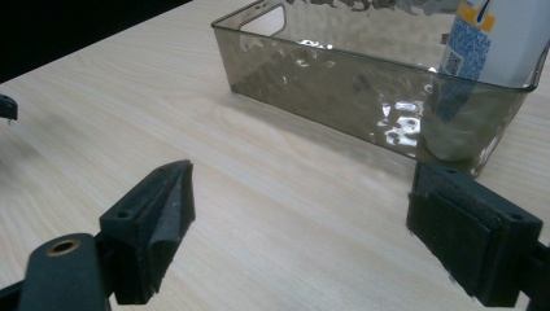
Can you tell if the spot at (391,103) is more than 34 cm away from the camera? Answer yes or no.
No.
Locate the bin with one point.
(337,78)
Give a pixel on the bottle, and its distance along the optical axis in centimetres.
(493,39), 15 cm
